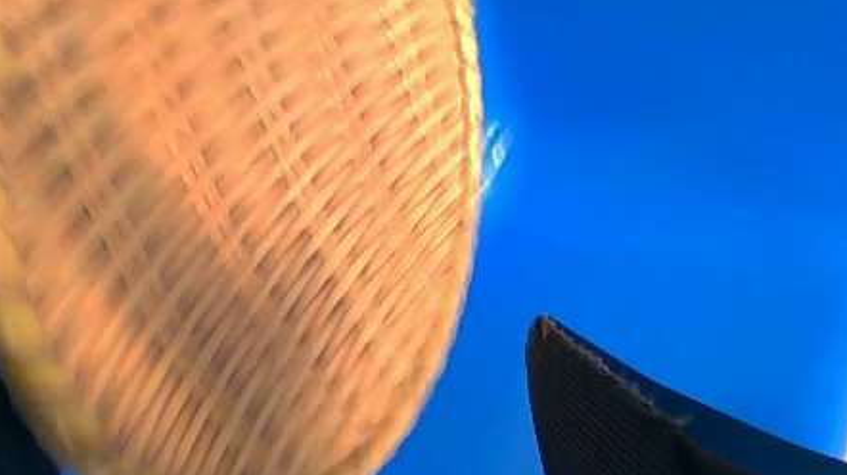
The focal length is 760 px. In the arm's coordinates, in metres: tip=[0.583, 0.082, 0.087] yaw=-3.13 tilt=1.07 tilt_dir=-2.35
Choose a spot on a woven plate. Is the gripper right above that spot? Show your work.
Woven plate: pixel (204, 62)
Spot straight below the gripper: (249, 312)
Offset right in the picture ≈ -0.008 m
Offset up in the picture ≈ 0.051 m
Picture right, in the arm's axes = (cos(yaw), sin(yaw)) = (cos(-3.13), sin(-3.13)) = (-1.000, -0.012)
Picture up, in the arm's axes = (-sin(yaw), cos(yaw)) = (0.012, -1.000)
Move = offset right * picture right + offset up * picture up = -0.008 * (-1.000, -0.012) + 0.051 * (0.012, -1.000) = (0.009, -0.051) m
Goal = tip + move = (0.583, 0.082) + (0.009, -0.051) = (0.592, 0.031) m
Distance to move = sqrt(0.009^2 + (-0.051)^2) = 0.052 m
Lined up (within 0.02 m)? 0.052 >= 0.02, so no
